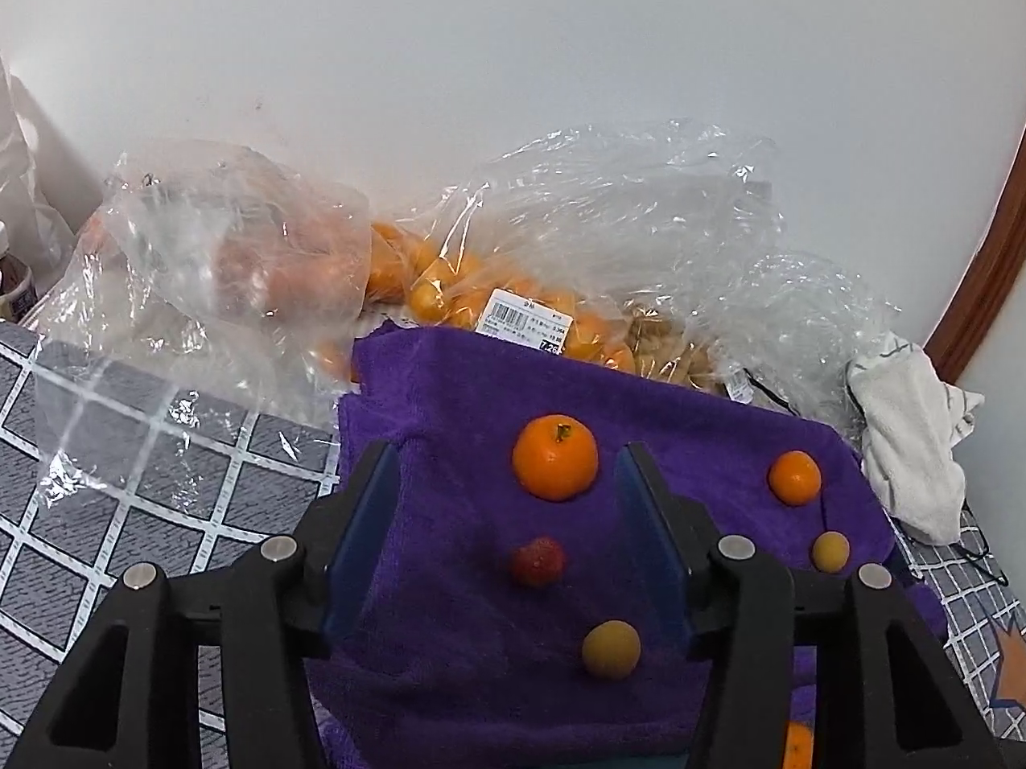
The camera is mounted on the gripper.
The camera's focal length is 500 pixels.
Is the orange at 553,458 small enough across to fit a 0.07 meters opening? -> yes
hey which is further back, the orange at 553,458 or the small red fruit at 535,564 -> the orange
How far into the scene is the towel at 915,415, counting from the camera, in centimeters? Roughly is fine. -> 33 centimeters
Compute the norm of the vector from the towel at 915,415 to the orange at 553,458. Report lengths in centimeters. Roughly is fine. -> 37 centimeters
